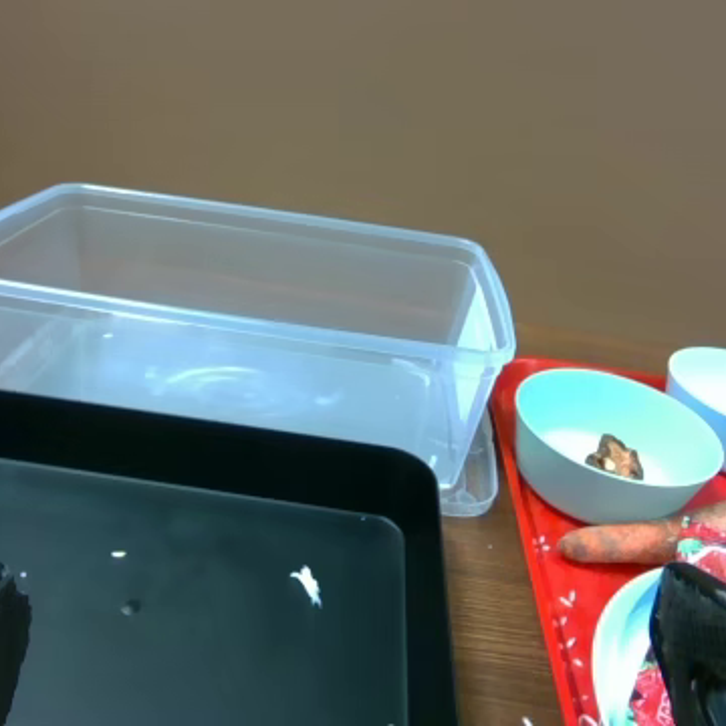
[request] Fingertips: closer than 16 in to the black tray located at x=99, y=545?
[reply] Yes
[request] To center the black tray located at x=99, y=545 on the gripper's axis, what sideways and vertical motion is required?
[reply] 4.6 in left, 5.7 in down
